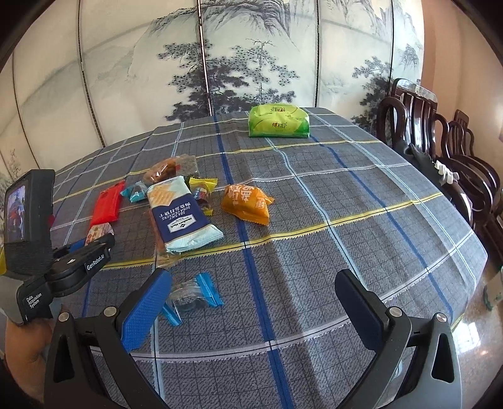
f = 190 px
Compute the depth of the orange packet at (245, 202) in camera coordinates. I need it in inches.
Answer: It's 8.5 inches away.
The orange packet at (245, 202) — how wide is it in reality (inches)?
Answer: Around 2.2 inches, I'd say.
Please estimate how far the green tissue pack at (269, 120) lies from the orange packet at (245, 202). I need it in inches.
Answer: About 10.0 inches.
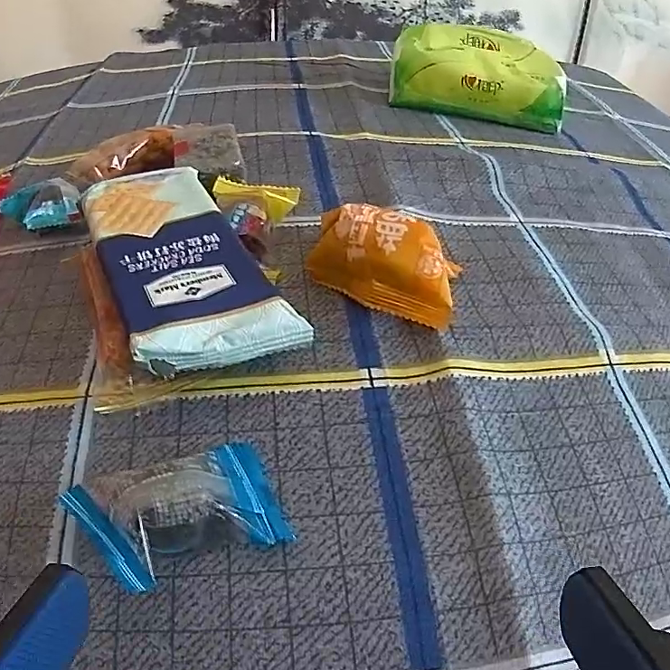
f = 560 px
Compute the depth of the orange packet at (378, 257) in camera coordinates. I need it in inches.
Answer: It's 8.1 inches away.
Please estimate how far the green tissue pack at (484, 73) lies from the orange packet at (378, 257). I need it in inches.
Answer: About 10.1 inches.
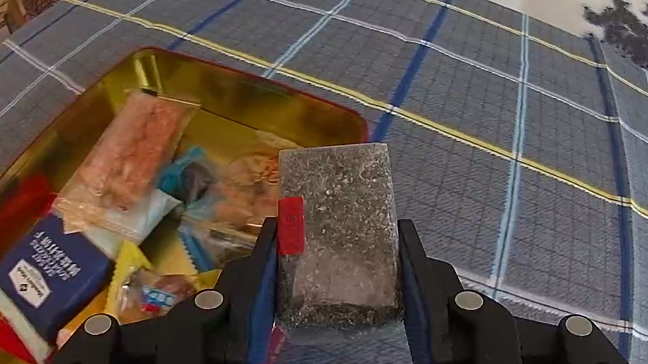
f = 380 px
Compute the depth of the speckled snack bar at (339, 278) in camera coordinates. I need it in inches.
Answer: It's 3.7 inches away.
